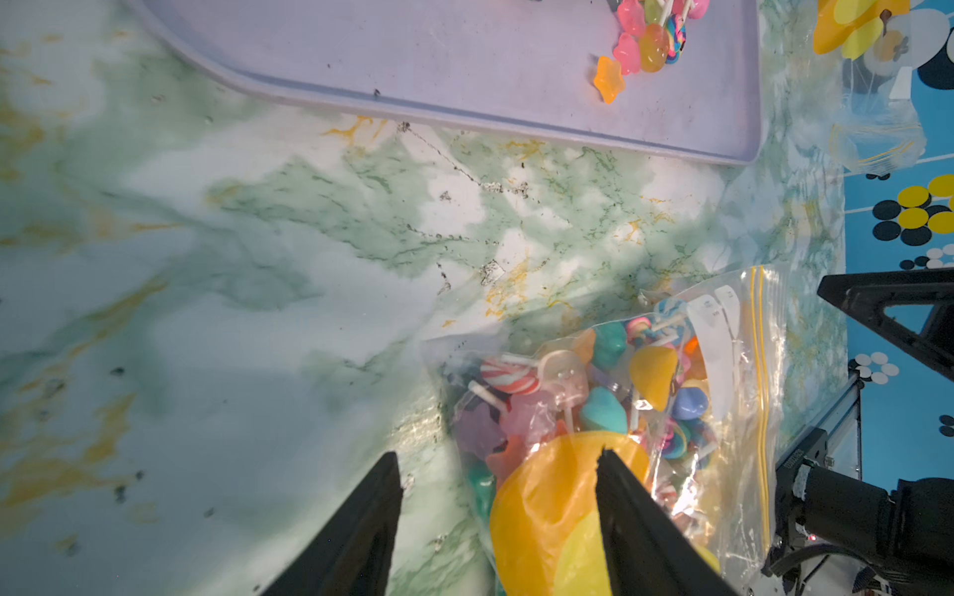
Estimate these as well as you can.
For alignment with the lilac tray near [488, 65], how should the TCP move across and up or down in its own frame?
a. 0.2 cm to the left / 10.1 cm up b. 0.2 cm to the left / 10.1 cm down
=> a. 0.2 cm to the left / 10.1 cm up
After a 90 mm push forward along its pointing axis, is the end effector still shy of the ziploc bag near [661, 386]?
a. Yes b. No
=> b. No
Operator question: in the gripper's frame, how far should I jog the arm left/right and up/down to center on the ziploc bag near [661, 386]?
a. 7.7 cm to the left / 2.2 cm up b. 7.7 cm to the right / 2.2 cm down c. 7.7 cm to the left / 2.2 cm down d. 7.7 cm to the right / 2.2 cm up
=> b. 7.7 cm to the right / 2.2 cm down
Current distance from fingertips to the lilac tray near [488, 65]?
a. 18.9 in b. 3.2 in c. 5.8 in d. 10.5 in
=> c. 5.8 in
